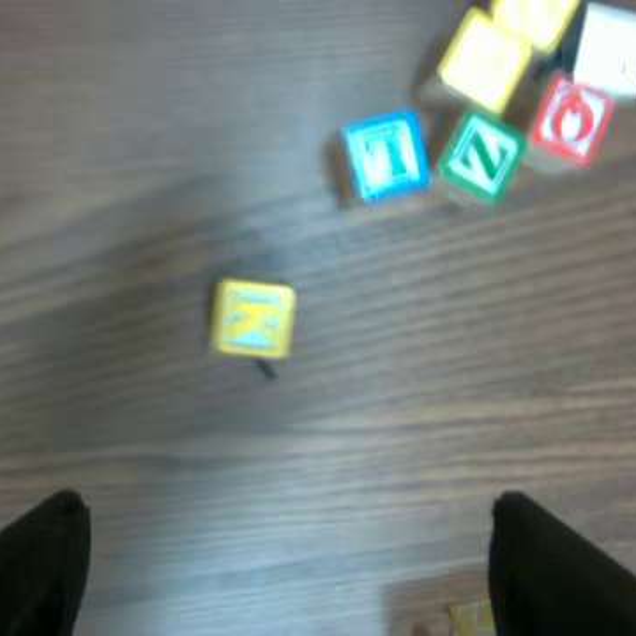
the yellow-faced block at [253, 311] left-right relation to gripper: left
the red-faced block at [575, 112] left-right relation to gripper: right
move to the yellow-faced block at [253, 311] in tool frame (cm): left by 1; down by 3; forward by 14
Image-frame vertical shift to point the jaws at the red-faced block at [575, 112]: up
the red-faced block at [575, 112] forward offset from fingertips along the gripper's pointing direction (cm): 18
